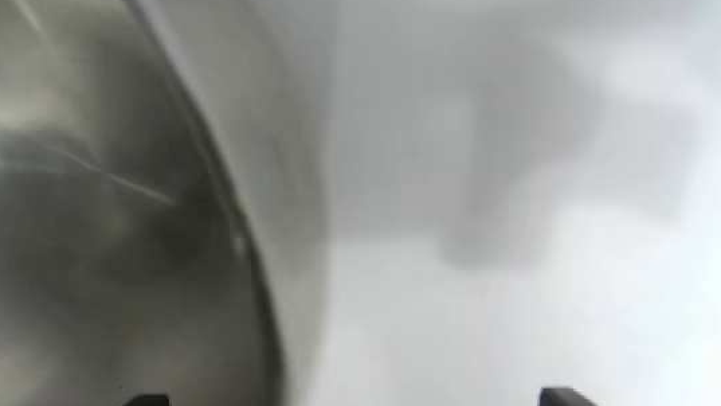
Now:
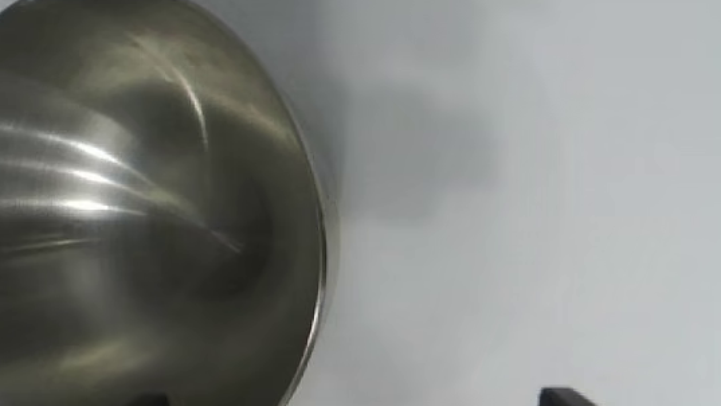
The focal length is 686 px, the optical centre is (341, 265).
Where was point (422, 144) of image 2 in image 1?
[478, 10]
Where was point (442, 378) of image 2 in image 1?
out of view
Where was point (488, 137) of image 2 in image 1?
out of view
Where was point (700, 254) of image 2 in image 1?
out of view
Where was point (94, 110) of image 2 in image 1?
out of view
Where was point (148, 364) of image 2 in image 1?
[44, 392]
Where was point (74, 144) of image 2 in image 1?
out of view
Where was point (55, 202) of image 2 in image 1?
out of view
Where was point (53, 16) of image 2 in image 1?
out of view
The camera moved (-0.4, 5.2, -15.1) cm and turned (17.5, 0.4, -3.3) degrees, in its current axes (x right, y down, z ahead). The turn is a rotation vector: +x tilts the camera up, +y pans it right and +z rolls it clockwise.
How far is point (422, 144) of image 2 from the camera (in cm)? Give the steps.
In image 1: (478, 10)
Lens distortion: small
Corrected for the turn = (478, 10) rotated by (-17.5, -0.4, 3.3) degrees = (473, 238)
Parallax in y = 238 - 144 = 94 px
Pixels from centre = 238 - 265 = -27 px
Depth = (focal length * move down - pixels from centre * move ahead) / parallax = (686 * 5.2 - (-27) * (-15.1)) / 94 = (3567.2 - 407.7) / 94 = 3159.5 / 94 = 33.6 cm
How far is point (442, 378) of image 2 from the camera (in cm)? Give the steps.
In image 1: out of view, so can't triangulate
Depth ~ 33.8 cm
